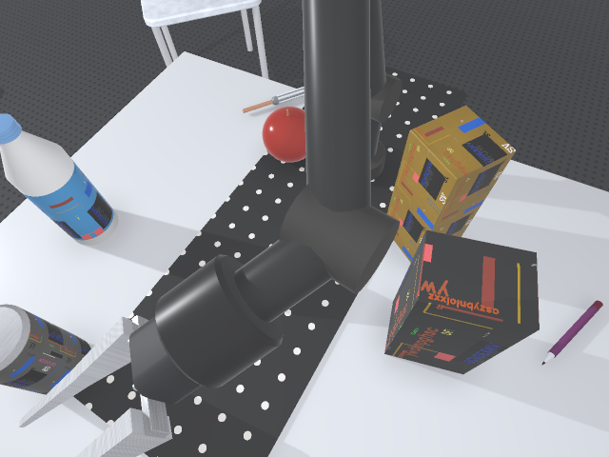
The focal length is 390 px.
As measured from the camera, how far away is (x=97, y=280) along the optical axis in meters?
0.508

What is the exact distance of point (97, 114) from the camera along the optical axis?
180.9 cm

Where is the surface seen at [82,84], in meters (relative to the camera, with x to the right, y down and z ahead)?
(-1.110, -0.720, 1.926)

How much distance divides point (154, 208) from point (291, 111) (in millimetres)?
244

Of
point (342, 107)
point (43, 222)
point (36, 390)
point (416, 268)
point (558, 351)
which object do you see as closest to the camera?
point (342, 107)

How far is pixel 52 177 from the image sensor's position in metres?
0.427

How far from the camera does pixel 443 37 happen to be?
6.619 feet

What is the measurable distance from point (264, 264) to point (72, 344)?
0.305 metres

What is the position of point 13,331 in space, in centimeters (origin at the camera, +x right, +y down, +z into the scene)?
(-26.2, 9.3, 34.8)

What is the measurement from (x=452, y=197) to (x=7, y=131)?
1.452 ft

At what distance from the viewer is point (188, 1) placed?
1.438 meters

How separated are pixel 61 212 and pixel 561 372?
2.002 ft

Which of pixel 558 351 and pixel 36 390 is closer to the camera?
pixel 36 390

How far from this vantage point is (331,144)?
0.224m

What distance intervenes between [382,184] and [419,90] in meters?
0.217

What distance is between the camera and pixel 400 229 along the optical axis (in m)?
0.488

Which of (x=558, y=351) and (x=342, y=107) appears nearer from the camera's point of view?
(x=342, y=107)

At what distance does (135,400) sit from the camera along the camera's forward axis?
0.428 m

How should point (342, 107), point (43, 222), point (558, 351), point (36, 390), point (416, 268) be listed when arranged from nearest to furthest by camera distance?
point (342, 107) < point (416, 268) < point (36, 390) < point (558, 351) < point (43, 222)

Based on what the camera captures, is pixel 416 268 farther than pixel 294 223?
Yes

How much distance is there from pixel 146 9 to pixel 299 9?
41.58 inches

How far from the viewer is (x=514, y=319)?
28.6 cm

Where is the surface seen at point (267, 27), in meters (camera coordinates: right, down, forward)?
(-0.201, -1.107, 2.120)
